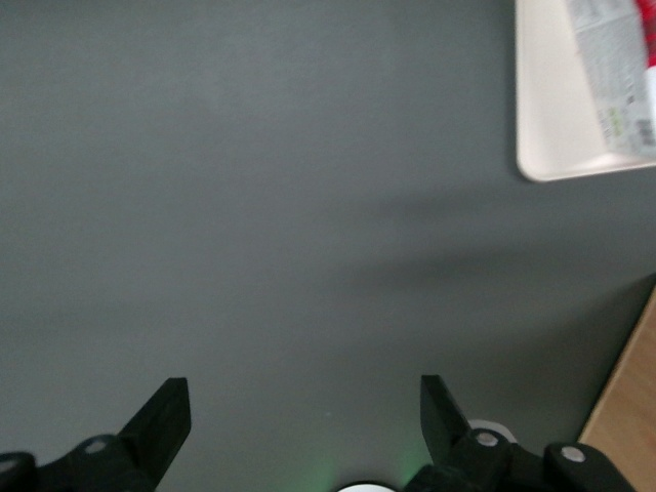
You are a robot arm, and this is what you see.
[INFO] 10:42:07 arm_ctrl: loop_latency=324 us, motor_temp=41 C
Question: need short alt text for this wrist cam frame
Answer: Open black gripper over a grey surface

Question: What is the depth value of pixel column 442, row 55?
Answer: Approximately 445 mm

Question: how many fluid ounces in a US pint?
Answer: 16 fluid ounces

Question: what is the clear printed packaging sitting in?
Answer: A cream tray

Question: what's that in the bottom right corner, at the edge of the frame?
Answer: It's the corner of something flat with a light brown wood-grain surface.

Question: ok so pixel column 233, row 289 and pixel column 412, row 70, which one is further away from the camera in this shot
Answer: Pixel column 233, row 289

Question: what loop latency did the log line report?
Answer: 324 us

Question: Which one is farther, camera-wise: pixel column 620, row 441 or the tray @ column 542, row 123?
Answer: Pixel column 620, row 441

